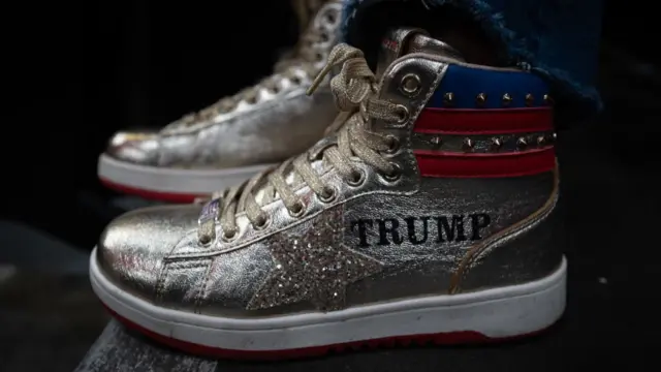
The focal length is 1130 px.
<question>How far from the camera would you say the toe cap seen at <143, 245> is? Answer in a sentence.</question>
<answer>The toe cap seen at <143, 245> sits 72.0 cm from the camera.</answer>
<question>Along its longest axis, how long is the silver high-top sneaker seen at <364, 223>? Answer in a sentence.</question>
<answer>End to end, the silver high-top sneaker seen at <364, 223> spans about 29.0 cm.</answer>
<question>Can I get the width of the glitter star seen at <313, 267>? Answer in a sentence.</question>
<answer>A grasp on the glitter star seen at <313, 267> requires a jaw opening of about 7.2 cm.</answer>
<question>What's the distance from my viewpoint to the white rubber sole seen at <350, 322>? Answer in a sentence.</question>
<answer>From the viewpoint of this photo, the white rubber sole seen at <350, 322> is 70.3 cm away.</answer>
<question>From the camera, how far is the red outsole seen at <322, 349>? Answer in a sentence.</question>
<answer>The distance from the camera to the red outsole seen at <322, 349> is 70.8 cm.</answer>
